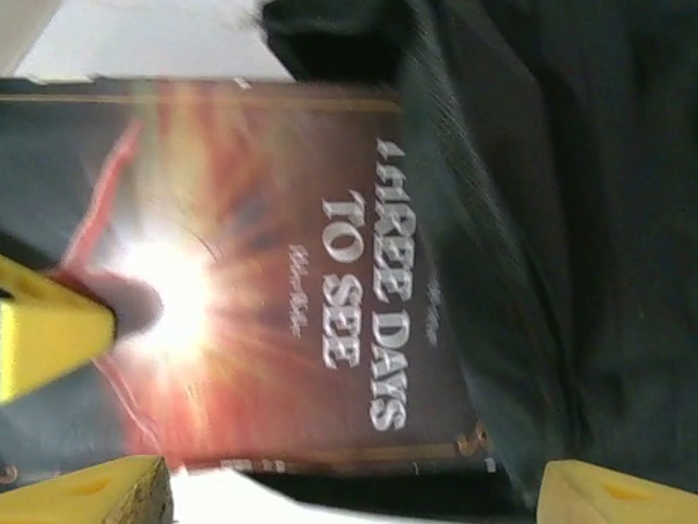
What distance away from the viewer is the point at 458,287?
0.19m

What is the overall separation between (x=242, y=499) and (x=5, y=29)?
1.841ft

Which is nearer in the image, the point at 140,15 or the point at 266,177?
the point at 266,177

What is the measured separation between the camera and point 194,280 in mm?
205

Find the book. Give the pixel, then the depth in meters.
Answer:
(275,290), 0.212 meters

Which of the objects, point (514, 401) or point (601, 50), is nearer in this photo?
point (514, 401)

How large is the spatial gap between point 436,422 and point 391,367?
1.22 inches

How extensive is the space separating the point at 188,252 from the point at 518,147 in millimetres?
120

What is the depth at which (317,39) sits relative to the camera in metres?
0.19

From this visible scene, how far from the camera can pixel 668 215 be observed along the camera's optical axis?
0.26m

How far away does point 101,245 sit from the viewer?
0.20m

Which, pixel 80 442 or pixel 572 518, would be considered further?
pixel 80 442

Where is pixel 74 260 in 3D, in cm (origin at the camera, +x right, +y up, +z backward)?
(-9.1, 0.0, -19.5)

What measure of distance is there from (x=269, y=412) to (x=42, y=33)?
21.70 inches

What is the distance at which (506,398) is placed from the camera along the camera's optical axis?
0.20m

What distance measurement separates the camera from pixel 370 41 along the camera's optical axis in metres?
0.18

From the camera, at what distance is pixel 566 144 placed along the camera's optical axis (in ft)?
0.90

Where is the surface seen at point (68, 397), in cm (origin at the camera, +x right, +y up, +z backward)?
(-9.8, -4.7, -20.4)
